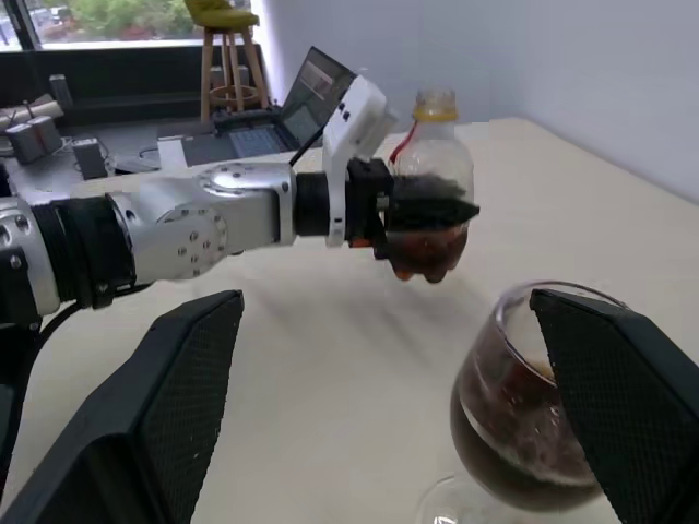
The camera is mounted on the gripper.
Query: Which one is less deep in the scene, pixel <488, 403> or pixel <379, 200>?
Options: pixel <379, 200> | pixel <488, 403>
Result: pixel <488, 403>
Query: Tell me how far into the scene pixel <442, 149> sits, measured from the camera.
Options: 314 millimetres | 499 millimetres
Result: 314 millimetres
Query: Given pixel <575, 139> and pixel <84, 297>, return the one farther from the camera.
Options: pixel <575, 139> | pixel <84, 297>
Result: pixel <575, 139>
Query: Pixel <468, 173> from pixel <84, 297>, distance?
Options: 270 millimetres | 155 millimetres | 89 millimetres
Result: 270 millimetres
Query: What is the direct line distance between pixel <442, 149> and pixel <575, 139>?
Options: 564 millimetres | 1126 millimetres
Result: 564 millimetres
